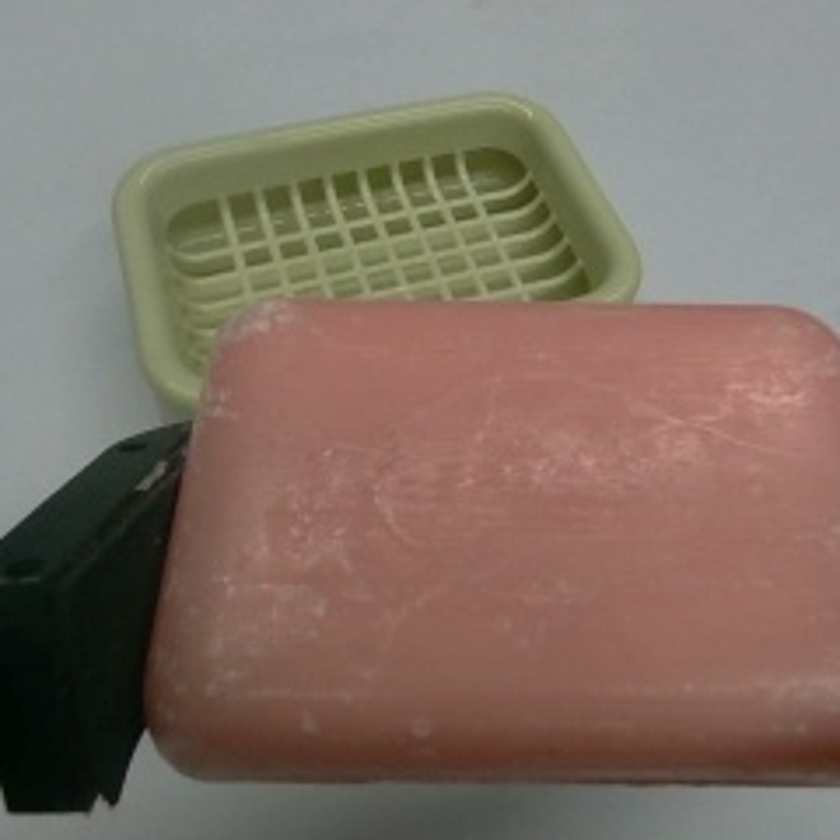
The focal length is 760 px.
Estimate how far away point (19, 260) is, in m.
0.22
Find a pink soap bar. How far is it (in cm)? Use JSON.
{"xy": [540, 568], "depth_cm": 6.7}
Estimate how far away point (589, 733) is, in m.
0.06
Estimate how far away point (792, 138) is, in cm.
26.7
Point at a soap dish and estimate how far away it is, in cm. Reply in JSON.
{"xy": [414, 201], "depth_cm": 21.8}
